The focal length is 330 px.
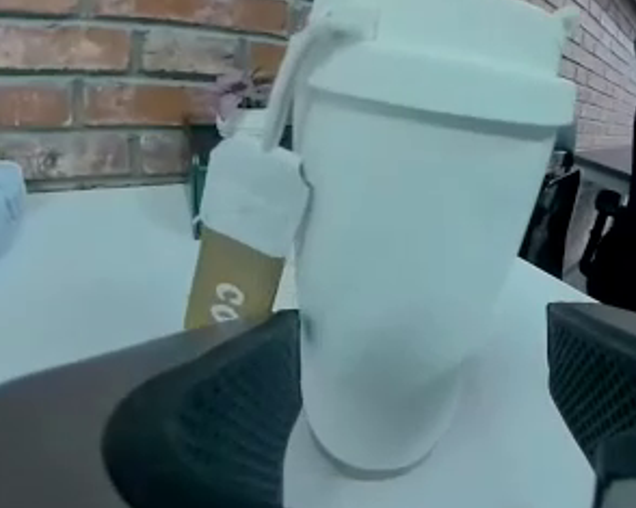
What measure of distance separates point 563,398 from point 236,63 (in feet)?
1.39

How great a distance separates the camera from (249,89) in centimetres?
30.0

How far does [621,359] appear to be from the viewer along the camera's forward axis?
0.05 m

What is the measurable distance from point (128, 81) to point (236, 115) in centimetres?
14.1

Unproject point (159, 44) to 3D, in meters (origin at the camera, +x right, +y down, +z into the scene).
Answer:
(-0.190, -0.212, 0.315)

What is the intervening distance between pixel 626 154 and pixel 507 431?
52.99 inches

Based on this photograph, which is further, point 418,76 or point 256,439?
point 256,439

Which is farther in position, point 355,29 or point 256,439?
point 256,439

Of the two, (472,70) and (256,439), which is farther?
(256,439)

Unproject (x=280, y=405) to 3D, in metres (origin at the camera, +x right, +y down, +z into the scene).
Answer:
(-0.011, 0.040, 0.090)

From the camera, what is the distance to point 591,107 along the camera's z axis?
0.81m

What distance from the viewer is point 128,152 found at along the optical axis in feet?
1.21

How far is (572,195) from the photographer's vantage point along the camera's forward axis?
79.3 centimetres

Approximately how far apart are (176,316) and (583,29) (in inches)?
44.61

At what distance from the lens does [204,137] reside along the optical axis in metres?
0.34

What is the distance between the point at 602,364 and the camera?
5.6 centimetres

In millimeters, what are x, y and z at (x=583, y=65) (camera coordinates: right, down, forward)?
(803, -553, 664)

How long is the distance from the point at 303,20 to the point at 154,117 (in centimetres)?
21.7

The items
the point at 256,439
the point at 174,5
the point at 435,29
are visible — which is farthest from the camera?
the point at 174,5

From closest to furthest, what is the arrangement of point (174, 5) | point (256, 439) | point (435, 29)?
point (435, 29) < point (256, 439) < point (174, 5)

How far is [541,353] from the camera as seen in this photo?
0.662 feet

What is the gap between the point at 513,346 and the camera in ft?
0.69

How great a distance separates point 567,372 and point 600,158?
1.16 m
